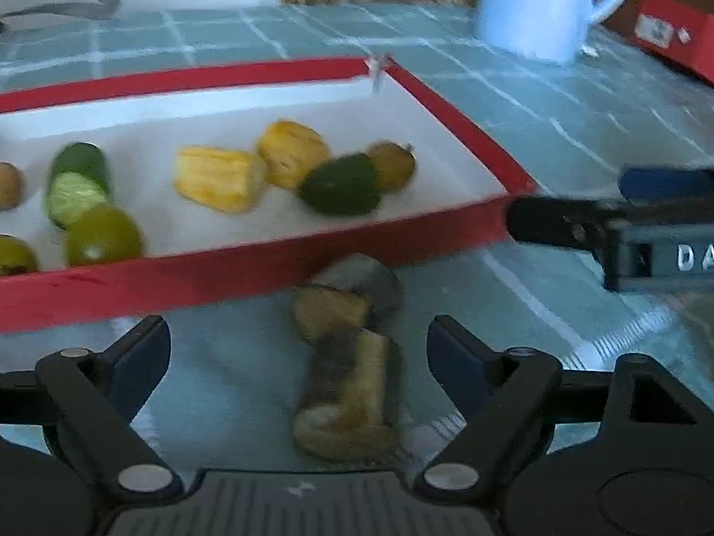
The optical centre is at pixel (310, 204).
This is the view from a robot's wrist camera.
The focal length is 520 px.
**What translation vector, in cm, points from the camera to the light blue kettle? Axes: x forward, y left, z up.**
(56.3, -29.3, 24.1)

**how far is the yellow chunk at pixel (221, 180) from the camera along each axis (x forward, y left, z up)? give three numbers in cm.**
(26.2, 4.0, 1.0)

